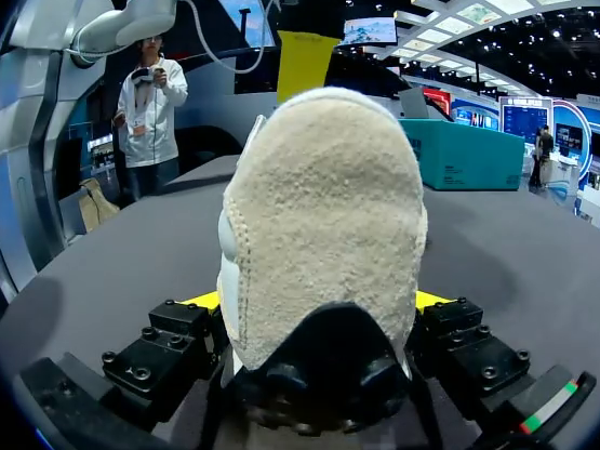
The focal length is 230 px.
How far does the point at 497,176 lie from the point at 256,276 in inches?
22.48

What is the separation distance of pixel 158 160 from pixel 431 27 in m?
6.436

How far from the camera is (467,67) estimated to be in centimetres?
386.2

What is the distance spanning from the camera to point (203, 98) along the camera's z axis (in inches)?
87.71

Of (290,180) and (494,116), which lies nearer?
(290,180)

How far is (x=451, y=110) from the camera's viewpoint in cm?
437.9

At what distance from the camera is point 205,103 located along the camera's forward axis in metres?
2.245

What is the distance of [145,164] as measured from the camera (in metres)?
1.168

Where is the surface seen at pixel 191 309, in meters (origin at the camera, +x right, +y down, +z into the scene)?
(-0.043, 0.034, 0.079)

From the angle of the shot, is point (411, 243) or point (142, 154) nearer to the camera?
point (411, 243)

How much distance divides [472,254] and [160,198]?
1.681 ft

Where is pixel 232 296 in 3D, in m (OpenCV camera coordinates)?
(-0.021, 0.022, 0.067)

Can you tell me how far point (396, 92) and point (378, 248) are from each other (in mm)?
2889

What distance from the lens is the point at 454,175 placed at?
0.375 meters

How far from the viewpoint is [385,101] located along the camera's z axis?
89.24 inches

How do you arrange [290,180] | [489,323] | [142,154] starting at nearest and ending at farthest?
1. [290,180]
2. [489,323]
3. [142,154]

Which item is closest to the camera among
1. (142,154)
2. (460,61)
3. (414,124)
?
(414,124)

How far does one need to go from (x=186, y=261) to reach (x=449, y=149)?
45.9 cm

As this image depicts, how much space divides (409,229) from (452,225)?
0.822 feet

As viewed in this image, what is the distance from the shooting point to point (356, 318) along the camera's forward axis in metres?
0.056

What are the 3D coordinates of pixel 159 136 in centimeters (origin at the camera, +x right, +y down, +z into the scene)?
(-88.9, -52.5, 115.8)

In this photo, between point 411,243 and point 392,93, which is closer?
point 411,243

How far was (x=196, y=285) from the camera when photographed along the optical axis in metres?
0.172
